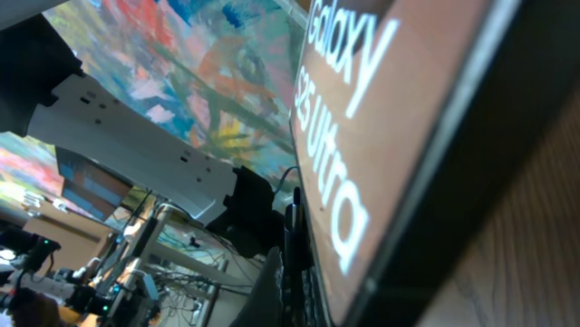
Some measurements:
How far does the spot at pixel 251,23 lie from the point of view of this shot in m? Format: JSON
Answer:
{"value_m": 0.83}
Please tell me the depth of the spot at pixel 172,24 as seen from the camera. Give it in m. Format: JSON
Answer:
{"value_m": 0.91}
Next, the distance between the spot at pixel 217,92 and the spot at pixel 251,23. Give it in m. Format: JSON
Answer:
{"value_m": 0.34}
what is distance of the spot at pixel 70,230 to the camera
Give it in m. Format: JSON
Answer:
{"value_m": 3.55}
